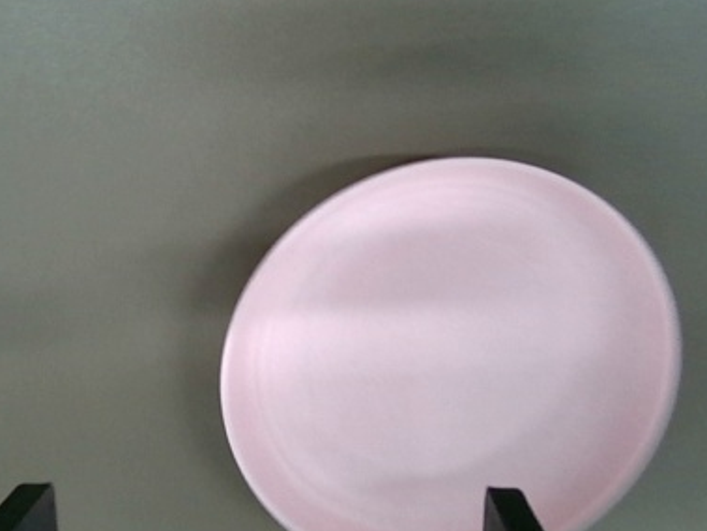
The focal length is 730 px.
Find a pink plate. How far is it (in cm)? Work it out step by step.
Position in the image: (455, 331)
Edges: (233, 447), (666, 284)
Size in the image = sqrt((666 - 233)^2 + (447 - 284)^2) = 463 px
True size ≈ 20.1 cm
Depth = focal length * true size / size in the image = 730 * 20.1 / 463 = 31.7 cm
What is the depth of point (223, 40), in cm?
28.6
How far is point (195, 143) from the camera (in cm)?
29.7
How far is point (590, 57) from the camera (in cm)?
30.1
